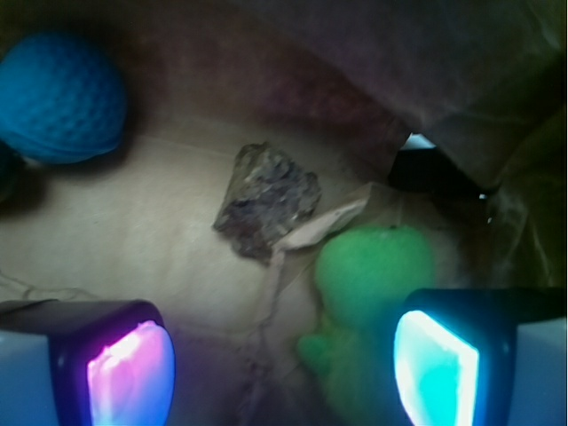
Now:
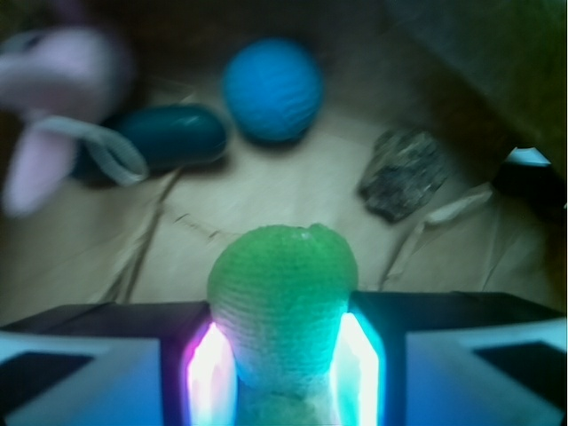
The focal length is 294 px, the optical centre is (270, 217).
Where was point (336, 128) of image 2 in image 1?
[184, 132]
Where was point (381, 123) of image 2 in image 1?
[241, 120]
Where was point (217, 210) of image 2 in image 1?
[31, 261]
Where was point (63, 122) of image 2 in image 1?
out of view
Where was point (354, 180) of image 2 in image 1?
[211, 198]
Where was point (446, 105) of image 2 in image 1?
[316, 87]
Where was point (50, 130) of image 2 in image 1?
out of view
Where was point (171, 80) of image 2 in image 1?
out of view
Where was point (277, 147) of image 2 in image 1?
[105, 167]
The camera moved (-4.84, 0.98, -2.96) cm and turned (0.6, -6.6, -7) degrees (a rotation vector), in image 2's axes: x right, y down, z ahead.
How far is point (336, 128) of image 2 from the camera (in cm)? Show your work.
Same point in image 1: (184, 132)
Lens distortion: small
Corrected for the turn = (184, 132) rotated by (-0.6, 6.6, 7) degrees = (230, 130)
Shift in x = 230 - 336 = -106 px
Pixels from centre = 230 - 270 = -40 px
Depth = (focal length · move right - pixels from centre · move ahead) / shift = (294 · (-4.84) - (-40) · (-2.96)) / (-106) = (-1422.96 - 118.4) / (-106) = -1541.36 / (-106) = 14.5 cm
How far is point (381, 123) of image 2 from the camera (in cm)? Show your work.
Same point in image 1: (241, 120)
Lens distortion: small
Corrected for the turn = (241, 120) rotated by (-0.6, 6.6, 7) degrees = (287, 123)
Shift in x = 287 - 381 = -94 px
Pixels from centre = 287 - 270 = 17 px
Depth = (focal length · move right - pixels from centre · move ahead) / shift = (294 · (-4.84) - 17 · (-2.96)) / (-94) = (-1422.96 - (-50.32)) / (-94) = -1372.64 / (-94) = 14.6 cm
